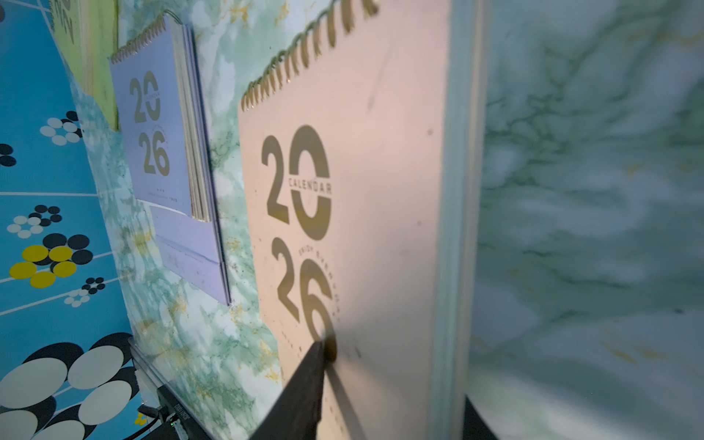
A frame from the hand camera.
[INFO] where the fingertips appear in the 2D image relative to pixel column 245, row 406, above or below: above
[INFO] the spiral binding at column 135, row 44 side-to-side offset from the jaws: left: 8 inches
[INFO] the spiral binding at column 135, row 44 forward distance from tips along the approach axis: 7 inches
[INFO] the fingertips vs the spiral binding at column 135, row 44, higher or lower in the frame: lower
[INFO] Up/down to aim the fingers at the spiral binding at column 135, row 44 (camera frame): up
